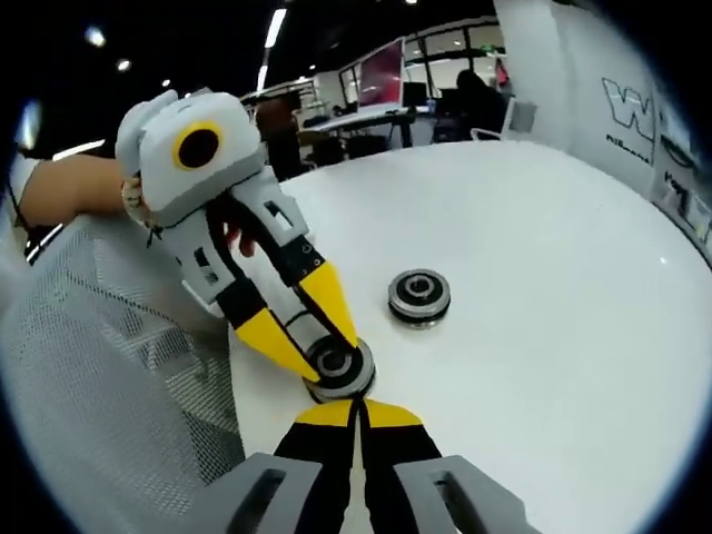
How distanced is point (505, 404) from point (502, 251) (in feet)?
0.436

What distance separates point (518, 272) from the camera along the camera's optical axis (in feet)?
0.530

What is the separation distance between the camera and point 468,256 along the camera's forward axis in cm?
18.7

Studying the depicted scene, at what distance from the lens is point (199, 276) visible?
10.8 centimetres

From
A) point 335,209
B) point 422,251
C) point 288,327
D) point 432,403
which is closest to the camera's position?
point 432,403

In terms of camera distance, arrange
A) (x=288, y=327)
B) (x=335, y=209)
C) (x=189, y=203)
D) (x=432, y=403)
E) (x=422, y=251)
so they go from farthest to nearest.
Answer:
(x=335, y=209) → (x=422, y=251) → (x=288, y=327) → (x=432, y=403) → (x=189, y=203)

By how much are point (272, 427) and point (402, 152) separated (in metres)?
0.511

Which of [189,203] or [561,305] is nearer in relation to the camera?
[189,203]

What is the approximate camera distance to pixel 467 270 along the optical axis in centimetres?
17.6

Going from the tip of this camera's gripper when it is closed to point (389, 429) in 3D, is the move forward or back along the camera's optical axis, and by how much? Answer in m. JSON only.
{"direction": "back", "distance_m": 0.049}

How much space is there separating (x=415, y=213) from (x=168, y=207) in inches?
9.19

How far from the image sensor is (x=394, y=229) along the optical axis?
0.236m

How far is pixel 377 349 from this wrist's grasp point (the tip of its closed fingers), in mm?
29

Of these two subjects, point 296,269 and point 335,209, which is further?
point 335,209

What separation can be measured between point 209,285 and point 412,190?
27.1cm

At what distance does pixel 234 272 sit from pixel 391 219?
18.1 centimetres

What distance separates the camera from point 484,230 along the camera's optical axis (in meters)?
0.206

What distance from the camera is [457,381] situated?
120 millimetres

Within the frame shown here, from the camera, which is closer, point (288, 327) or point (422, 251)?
point (288, 327)

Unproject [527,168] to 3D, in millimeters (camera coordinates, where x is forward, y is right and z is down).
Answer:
(303, 299, -201)

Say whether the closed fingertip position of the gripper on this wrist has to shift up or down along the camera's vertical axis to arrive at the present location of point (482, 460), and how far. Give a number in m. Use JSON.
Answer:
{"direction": "down", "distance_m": 0.031}

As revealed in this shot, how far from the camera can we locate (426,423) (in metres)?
0.108

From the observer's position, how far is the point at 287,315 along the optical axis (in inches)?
7.30

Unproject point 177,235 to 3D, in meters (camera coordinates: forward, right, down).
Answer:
(0.101, -0.101, -0.026)

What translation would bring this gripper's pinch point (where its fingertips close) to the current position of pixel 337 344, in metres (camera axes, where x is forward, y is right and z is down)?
(0.007, -0.016, -0.025)

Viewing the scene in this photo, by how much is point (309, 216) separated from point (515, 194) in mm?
280

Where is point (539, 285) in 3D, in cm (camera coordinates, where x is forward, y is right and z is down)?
(14.7, 14.2, 0.3)
